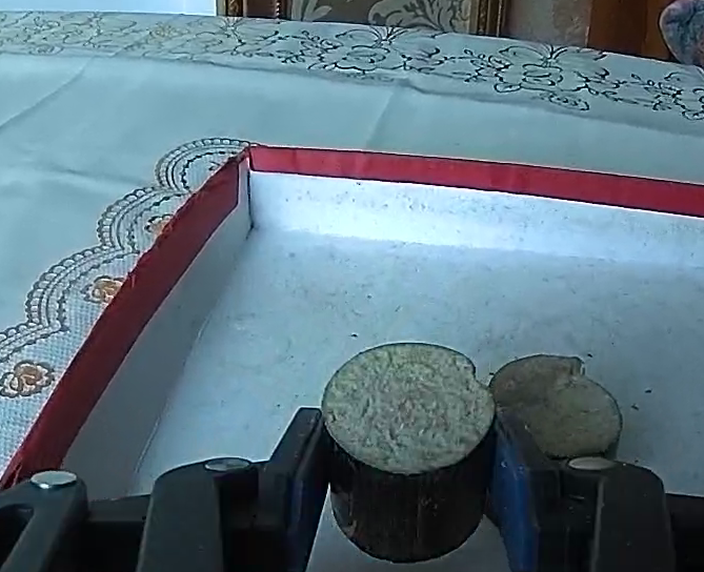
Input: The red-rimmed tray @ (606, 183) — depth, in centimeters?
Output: About 28.7 cm.
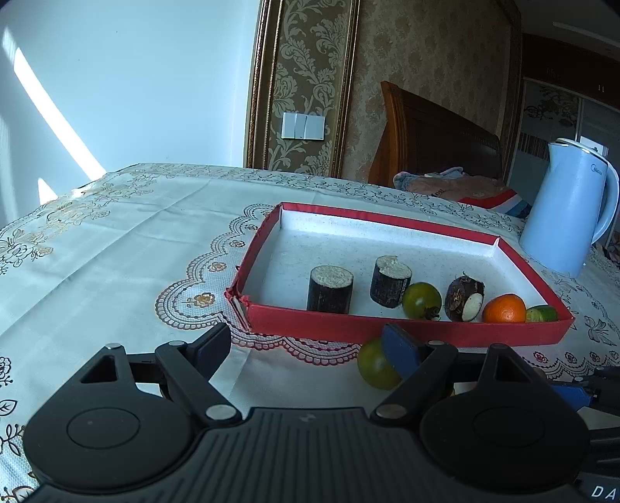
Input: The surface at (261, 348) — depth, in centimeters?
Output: About 19.2 cm.
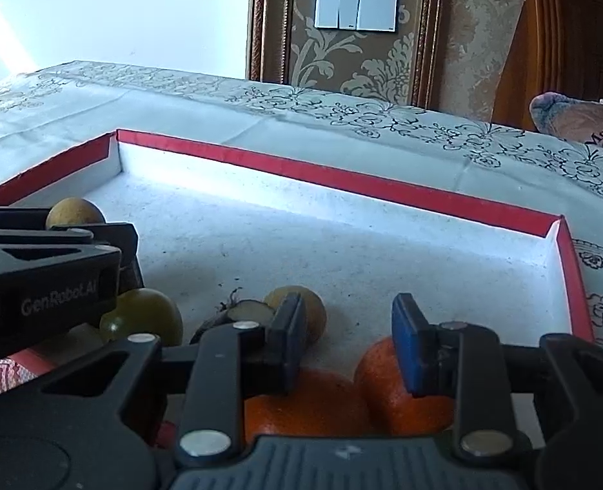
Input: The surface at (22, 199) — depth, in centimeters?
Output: About 27.2 cm.
